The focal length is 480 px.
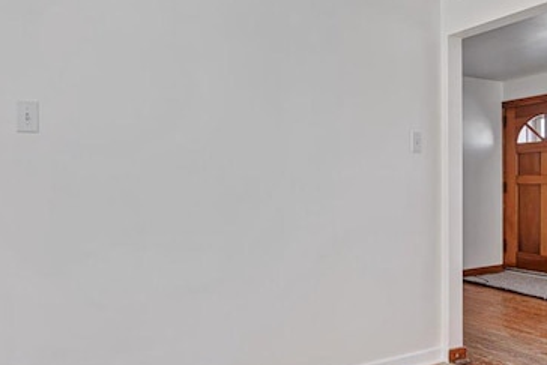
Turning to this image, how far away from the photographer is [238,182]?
226 centimetres

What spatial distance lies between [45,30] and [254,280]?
4.65 feet

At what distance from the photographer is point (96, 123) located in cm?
191

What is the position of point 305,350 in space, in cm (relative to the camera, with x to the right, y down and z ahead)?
(16, 86, 247)

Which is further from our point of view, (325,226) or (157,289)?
(325,226)

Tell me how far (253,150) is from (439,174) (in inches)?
51.6

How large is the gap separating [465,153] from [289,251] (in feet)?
13.8

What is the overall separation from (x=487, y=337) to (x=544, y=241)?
9.75 feet

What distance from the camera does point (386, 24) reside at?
2.80 meters

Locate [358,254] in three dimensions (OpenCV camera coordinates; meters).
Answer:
(0.45, 0.39, 2.66)

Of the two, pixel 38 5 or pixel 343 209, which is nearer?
pixel 38 5

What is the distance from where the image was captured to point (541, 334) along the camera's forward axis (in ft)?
12.0

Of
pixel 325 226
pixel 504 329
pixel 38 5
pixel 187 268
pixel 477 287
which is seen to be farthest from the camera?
pixel 477 287

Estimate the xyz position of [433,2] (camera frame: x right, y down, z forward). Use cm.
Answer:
(94, -107, 302)

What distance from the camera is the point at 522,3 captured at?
2.62m

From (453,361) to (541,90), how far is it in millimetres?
4165

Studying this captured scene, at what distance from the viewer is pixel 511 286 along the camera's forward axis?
209 inches

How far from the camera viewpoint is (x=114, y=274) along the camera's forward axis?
194cm

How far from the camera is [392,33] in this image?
2.82m

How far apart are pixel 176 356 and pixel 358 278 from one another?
3.57 feet

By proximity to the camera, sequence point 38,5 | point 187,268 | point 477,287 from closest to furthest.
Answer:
1. point 38,5
2. point 187,268
3. point 477,287

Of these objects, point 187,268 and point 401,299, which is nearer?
point 187,268

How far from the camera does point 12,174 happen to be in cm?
174
